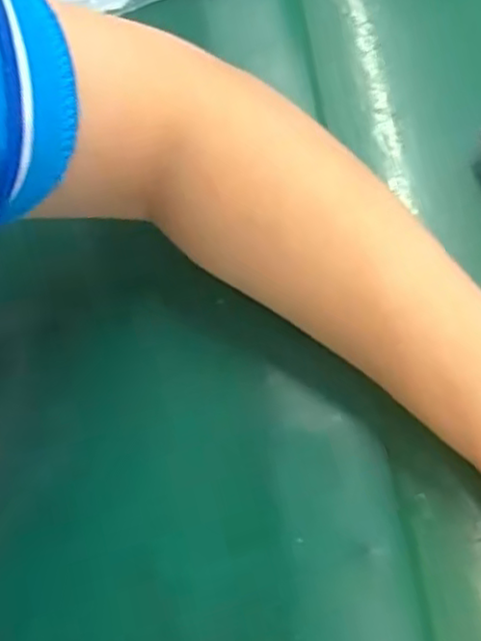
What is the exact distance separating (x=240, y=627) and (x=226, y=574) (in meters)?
0.022

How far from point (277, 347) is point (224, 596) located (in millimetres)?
109

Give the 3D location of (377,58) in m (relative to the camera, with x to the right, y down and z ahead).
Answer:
(0.075, -0.143, 0.355)

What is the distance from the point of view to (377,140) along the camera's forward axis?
13.45 inches

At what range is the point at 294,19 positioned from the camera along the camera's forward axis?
1.157 ft

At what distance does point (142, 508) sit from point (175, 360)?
0.227 ft

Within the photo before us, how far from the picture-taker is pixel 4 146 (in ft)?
0.666

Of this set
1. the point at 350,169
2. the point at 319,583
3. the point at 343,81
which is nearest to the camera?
the point at 350,169

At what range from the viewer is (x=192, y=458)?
0.316 meters

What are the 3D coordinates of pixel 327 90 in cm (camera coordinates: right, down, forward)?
(4.6, -12.2, 34.6)

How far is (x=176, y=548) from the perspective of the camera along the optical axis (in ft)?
1.007

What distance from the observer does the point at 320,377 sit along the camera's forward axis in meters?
0.302

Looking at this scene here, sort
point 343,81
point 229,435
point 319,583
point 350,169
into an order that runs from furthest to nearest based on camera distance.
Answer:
1. point 343,81
2. point 229,435
3. point 319,583
4. point 350,169

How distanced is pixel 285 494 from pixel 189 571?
5.5 centimetres

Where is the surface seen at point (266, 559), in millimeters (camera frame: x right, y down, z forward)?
(12, 101, 292)

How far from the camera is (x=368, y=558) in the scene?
282mm

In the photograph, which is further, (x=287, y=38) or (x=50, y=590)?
(x=287, y=38)

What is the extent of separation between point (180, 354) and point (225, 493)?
0.067m

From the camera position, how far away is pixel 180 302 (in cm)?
32.6

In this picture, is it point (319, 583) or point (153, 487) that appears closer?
point (319, 583)

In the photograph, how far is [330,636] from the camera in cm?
27.8

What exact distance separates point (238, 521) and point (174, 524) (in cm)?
3.0

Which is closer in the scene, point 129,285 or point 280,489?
point 280,489
